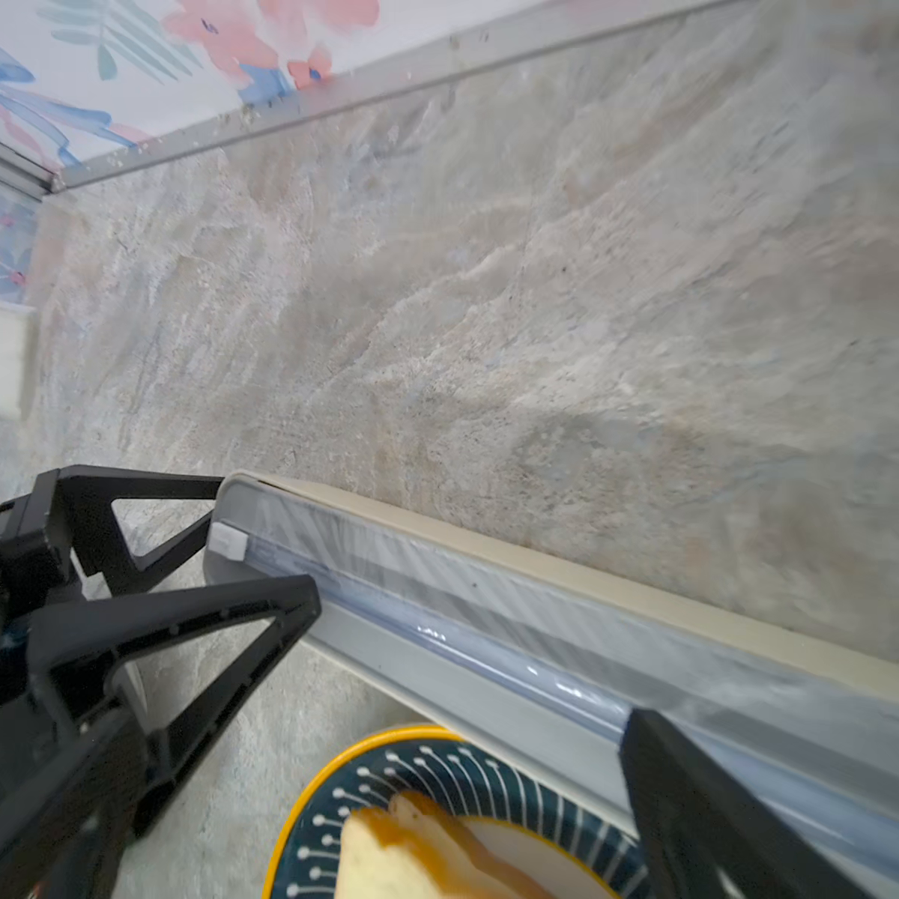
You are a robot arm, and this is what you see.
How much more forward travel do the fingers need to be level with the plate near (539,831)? 4.2 cm.
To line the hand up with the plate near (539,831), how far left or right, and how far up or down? Right: 5.2 cm, down: 10.7 cm.
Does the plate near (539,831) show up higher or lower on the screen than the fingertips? Lower.
